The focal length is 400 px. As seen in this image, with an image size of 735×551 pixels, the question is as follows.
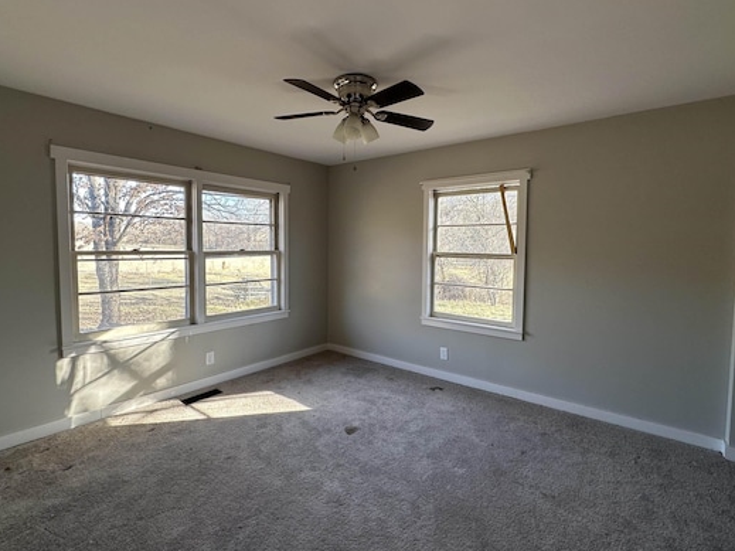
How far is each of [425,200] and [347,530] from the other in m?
3.12

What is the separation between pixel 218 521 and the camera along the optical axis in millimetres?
2157

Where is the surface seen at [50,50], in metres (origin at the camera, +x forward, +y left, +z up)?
(2.24, 1.76, 1.26)

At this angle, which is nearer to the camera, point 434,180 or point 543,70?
point 543,70

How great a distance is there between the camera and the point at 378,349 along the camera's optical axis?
15.8ft

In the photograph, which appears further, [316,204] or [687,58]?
[316,204]

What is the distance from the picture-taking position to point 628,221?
3.06 m

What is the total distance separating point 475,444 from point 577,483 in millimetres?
699

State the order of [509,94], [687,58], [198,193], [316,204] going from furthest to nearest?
[316,204]
[198,193]
[509,94]
[687,58]

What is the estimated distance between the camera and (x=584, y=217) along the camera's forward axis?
3.28 meters

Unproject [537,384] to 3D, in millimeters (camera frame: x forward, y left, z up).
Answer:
(3618, -1571, -1000)

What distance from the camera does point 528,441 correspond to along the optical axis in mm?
2946

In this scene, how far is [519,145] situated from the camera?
141 inches

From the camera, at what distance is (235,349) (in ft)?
14.1

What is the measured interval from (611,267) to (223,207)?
3679 mm

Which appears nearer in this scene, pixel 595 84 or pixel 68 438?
pixel 595 84

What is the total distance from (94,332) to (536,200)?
3914 millimetres

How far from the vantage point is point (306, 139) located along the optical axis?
3900 mm

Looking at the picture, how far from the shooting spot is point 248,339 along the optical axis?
4415 mm

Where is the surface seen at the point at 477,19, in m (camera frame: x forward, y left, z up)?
(1.83, -0.53, 1.22)

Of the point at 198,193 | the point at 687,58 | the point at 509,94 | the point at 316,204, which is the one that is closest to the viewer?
the point at 687,58

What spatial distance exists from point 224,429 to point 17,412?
1420mm

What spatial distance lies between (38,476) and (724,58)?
187 inches
